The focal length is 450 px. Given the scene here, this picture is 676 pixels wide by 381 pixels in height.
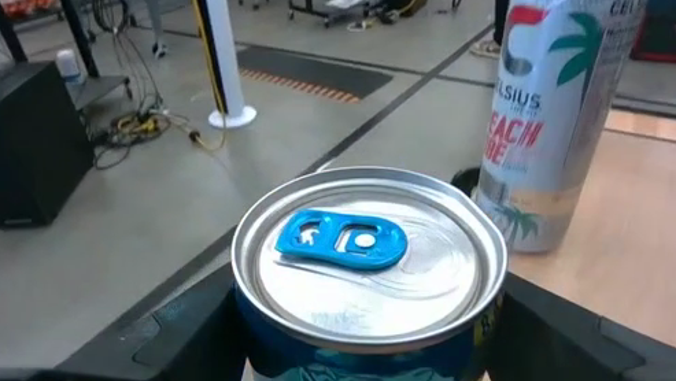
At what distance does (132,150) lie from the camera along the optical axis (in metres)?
2.476

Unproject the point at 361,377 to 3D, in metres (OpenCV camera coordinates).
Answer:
(0.004, 0.032, 0.075)

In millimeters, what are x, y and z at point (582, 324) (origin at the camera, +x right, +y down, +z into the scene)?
(39, 22, 72)

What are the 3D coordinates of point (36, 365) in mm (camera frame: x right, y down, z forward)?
(-967, 560, 1358)

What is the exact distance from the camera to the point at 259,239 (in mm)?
92

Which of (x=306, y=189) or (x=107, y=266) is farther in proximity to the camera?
(x=107, y=266)

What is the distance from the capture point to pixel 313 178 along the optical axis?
0.102 metres

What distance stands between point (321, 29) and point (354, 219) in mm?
4257

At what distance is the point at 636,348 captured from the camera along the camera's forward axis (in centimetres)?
6.4

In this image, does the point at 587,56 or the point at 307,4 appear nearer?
the point at 587,56

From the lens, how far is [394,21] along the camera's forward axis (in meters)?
4.131

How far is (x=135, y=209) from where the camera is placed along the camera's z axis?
202.0cm

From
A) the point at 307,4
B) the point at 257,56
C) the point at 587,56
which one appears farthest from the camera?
the point at 307,4

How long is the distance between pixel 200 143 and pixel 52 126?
0.730 m

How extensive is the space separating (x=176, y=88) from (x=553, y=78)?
327.9cm

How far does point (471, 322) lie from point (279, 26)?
175.78 inches

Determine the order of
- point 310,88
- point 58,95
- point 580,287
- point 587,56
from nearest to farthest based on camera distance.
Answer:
point 587,56 → point 580,287 → point 58,95 → point 310,88

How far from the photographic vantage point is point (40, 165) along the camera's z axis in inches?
74.87

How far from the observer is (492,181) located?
260 mm

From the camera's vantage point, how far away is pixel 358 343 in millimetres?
72

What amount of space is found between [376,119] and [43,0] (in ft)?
12.240

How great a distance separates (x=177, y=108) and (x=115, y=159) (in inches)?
24.68

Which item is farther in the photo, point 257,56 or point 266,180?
point 257,56
